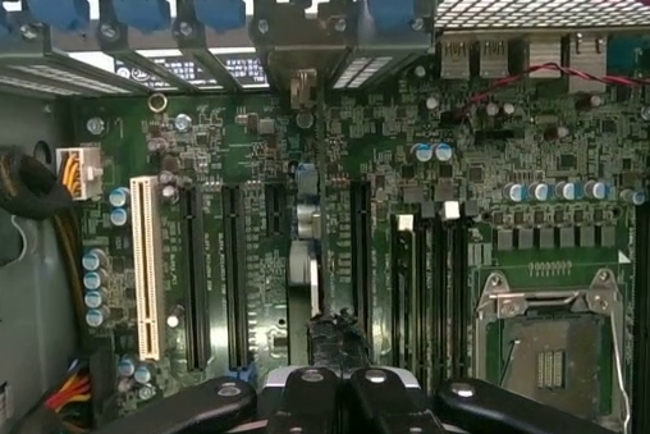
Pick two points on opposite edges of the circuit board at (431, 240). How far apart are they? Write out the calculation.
Real size: about 27.4 cm
Endpoints: (83, 228), (634, 248)
Size in pixels = sqrt((634 - 83)^2 + (248 - 228)^2) = 551 px
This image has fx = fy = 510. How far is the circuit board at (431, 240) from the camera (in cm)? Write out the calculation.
Distance from the camera = focal length * real size / size in pixels = 510 * 27.4 / 551 = 25.4 cm
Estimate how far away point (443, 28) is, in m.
0.207
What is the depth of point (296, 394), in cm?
9.9
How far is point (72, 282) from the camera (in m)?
0.241
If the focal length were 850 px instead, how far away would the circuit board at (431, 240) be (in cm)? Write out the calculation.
Distance from the camera = focal length * real size / size in pixels = 850 * 27.4 / 551 = 42.3 cm
